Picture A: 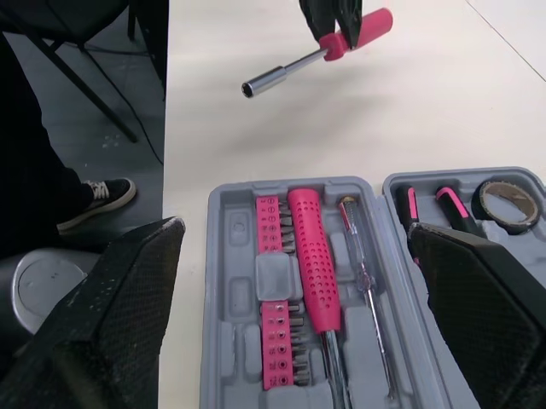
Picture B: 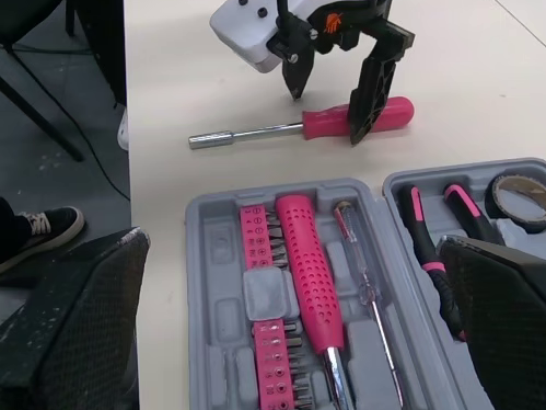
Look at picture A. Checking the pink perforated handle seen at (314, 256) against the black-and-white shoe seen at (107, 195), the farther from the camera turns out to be the black-and-white shoe.
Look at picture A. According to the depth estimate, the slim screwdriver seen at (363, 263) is 216 mm from the camera.
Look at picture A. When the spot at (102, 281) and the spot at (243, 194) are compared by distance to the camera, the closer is the spot at (102, 281).
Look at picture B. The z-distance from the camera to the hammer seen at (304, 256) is 247 mm.
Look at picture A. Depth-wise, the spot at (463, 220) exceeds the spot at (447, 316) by 145 mm.
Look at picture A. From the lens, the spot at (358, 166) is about 279 mm away.
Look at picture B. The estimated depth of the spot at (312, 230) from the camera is 261 mm.
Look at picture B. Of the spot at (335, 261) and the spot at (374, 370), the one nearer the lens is the spot at (374, 370).
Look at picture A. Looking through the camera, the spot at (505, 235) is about 225 mm away.
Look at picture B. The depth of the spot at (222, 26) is 243 mm.
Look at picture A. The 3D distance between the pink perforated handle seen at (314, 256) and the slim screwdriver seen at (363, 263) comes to 33 mm.
